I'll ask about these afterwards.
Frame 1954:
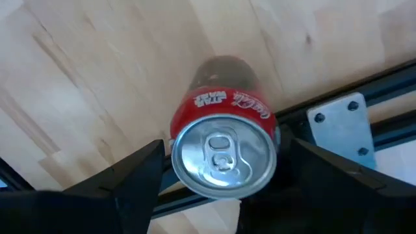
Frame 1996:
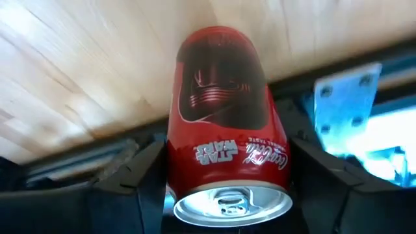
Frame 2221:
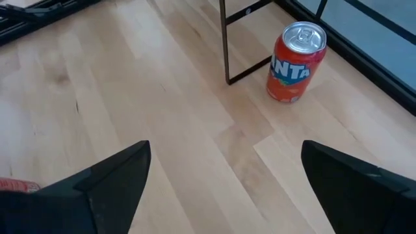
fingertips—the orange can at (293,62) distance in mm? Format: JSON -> {"value_mm": 213}
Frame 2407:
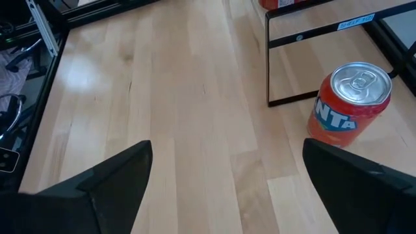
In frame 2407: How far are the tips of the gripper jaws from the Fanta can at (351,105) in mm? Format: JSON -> {"value_mm": 173}
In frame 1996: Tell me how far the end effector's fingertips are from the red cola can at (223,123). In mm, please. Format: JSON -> {"value_mm": 32}
